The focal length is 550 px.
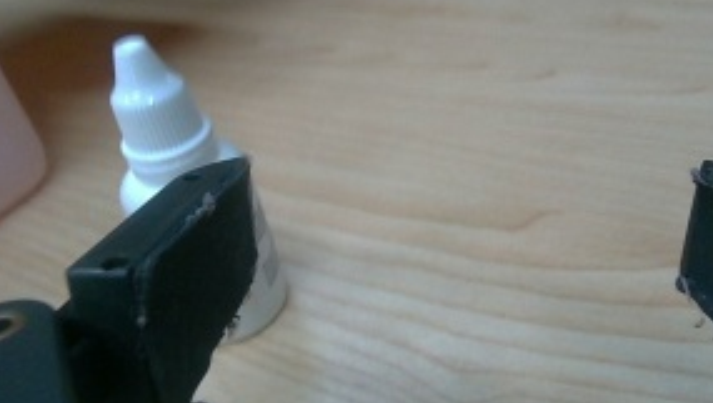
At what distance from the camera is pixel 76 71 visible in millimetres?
316

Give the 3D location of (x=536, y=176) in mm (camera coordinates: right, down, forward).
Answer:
(66, -9, 194)

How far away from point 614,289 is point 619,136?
7.8 centimetres

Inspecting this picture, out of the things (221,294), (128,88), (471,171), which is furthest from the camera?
(471,171)

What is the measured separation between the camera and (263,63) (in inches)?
11.52

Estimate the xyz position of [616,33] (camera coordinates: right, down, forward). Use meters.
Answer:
(0.136, -0.088, 0.267)

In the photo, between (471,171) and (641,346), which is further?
(471,171)

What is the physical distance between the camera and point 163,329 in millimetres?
70

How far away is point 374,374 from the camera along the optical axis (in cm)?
14.6

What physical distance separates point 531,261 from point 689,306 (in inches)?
1.78

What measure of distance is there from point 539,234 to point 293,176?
0.095 meters

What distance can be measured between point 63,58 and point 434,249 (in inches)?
10.58

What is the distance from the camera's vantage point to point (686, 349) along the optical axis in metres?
0.136

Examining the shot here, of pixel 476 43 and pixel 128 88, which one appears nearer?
pixel 128 88

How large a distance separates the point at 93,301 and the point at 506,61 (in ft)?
0.773

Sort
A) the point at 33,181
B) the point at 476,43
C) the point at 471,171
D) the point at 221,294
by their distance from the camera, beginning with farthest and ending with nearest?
1. the point at 476,43
2. the point at 33,181
3. the point at 471,171
4. the point at 221,294

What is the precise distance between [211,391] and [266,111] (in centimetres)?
13.9

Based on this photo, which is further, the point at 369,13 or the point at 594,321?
the point at 369,13

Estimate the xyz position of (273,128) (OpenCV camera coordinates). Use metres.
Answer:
(-0.036, -0.032, 0.242)

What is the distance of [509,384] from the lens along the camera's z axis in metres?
0.138

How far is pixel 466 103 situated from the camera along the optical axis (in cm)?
23.6

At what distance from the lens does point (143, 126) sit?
0.124m

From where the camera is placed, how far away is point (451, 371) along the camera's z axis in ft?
0.470
